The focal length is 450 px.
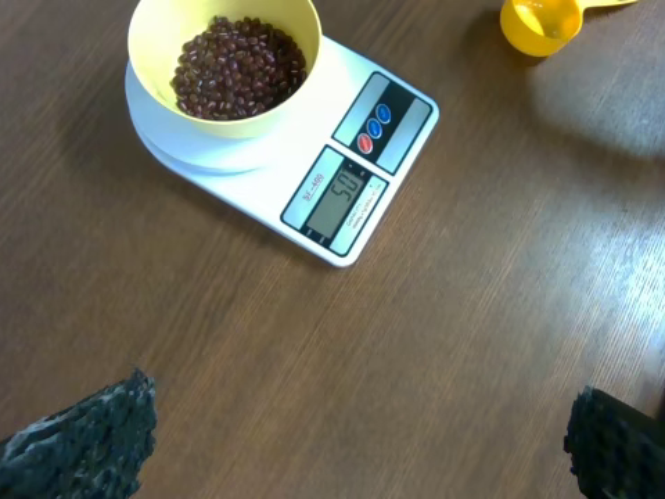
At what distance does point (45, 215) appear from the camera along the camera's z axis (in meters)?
0.354

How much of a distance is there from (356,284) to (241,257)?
88 mm

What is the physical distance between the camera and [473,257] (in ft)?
1.113

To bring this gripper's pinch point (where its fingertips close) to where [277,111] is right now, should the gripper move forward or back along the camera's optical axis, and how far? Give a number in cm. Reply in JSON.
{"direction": "forward", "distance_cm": 18.7}

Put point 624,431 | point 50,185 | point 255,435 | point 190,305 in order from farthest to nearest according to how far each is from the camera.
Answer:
point 50,185 > point 190,305 > point 255,435 > point 624,431

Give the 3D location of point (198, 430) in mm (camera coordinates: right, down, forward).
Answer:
(-91, 125, 317)

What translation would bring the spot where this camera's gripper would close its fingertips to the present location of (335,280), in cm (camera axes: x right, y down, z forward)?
(-0.4, -1.1, 24.3)

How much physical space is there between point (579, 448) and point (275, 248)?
0.273 metres

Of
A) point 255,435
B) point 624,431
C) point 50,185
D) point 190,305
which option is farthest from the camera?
point 50,185

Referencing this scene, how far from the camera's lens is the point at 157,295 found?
1.110 ft

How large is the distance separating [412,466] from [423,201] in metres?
0.194

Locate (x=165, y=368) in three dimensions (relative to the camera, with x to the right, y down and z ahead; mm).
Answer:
(-117, 84, 327)

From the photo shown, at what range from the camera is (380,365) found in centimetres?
32.3

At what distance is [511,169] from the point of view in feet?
1.162

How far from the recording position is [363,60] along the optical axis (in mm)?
351

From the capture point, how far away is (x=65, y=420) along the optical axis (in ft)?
0.249

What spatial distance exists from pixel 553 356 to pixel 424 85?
0.240 meters

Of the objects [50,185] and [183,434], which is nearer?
[183,434]

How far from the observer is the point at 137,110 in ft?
1.082

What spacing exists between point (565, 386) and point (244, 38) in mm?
345

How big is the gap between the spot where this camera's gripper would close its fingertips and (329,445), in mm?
241

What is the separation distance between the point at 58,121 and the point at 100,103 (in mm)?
34

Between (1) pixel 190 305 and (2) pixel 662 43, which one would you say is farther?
(2) pixel 662 43

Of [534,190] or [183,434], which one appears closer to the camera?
[183,434]

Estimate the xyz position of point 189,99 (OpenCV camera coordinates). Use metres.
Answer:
(-0.098, -0.104, 0.320)

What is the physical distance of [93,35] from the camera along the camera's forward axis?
388mm

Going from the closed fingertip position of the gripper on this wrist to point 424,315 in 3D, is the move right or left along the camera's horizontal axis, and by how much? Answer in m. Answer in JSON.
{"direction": "right", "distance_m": 0.062}
